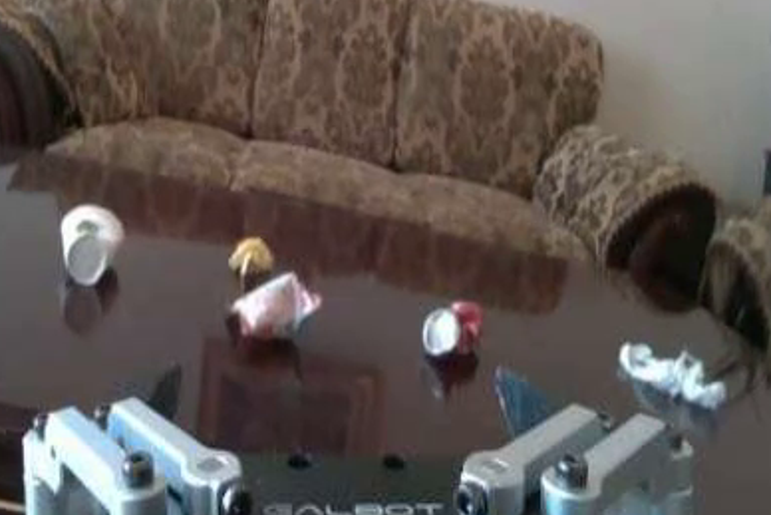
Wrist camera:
- sensor-to-cup at (90, 229) distance: 36.2 inches.
- the cup at (90, 229) physical width: 3.1 inches.
